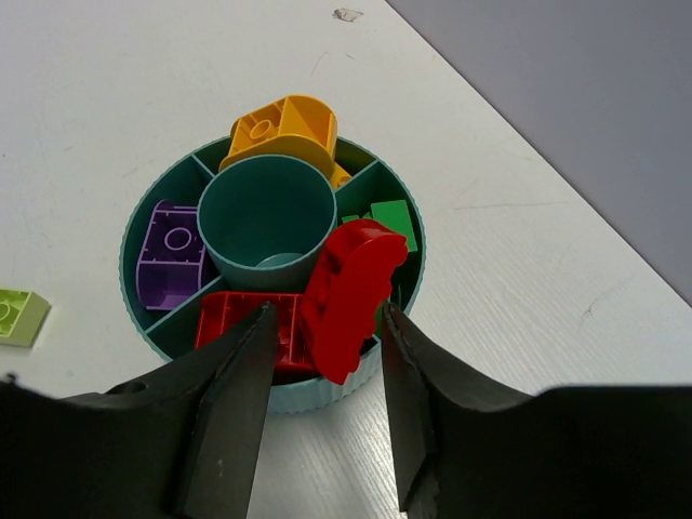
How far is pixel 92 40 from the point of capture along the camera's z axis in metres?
0.43

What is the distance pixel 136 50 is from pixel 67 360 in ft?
1.04

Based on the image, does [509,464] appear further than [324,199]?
No

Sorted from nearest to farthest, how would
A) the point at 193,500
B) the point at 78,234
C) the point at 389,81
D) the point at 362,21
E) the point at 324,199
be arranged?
the point at 193,500 < the point at 324,199 < the point at 78,234 < the point at 389,81 < the point at 362,21

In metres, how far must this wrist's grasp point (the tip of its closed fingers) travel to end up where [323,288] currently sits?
0.02

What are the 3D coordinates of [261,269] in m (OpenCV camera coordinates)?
(-0.035, 0.002, 0.174)

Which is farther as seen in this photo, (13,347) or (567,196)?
(567,196)

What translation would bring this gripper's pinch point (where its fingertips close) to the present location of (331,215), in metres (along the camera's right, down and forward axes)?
(-0.001, -0.040, 0.048)

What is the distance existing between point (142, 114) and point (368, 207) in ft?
0.85

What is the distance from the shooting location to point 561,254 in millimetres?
316

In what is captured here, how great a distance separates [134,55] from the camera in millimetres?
417

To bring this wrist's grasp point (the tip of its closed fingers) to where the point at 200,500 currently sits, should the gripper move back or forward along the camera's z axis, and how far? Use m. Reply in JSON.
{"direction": "back", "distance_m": 0.073}

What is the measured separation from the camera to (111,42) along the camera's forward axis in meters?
0.43

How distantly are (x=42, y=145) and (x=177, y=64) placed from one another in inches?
5.67

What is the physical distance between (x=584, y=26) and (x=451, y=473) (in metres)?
0.33

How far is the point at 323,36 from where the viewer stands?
17.13 inches

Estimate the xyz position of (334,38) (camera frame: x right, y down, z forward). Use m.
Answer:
(-0.012, -0.235, 0.434)

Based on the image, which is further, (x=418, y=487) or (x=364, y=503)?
(x=364, y=503)

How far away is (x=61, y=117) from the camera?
0.38 m

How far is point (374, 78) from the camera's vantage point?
406 millimetres

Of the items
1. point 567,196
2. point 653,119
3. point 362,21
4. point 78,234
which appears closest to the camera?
point 653,119

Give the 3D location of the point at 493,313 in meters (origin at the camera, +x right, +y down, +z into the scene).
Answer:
(0.102, 0.033, 0.293)

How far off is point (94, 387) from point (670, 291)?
1.313 ft

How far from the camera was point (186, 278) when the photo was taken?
203 millimetres

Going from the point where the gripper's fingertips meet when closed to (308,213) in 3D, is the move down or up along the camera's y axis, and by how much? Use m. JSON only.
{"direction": "up", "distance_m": 0.044}

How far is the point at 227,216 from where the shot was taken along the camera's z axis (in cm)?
21.1

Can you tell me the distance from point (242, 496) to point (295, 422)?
0.522 feet
